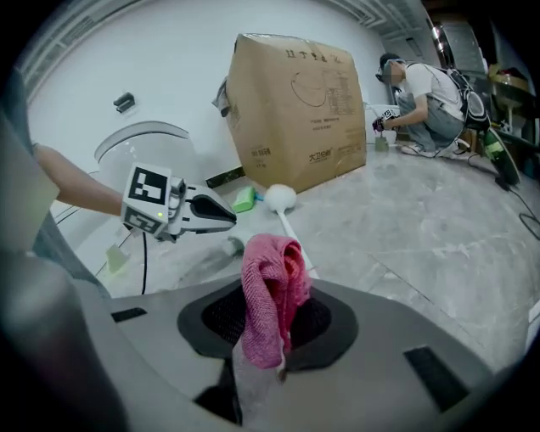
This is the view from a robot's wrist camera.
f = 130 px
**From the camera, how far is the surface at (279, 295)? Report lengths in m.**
roughly 0.085 meters

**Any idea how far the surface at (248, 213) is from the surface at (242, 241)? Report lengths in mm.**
roughly 218 millimeters

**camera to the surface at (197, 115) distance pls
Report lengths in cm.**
roughly 80.5 centimeters

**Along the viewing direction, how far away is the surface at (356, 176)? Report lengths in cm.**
roughly 51.3 centimeters

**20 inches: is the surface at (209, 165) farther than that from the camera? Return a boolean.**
true

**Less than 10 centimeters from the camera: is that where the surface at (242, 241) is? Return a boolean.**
false

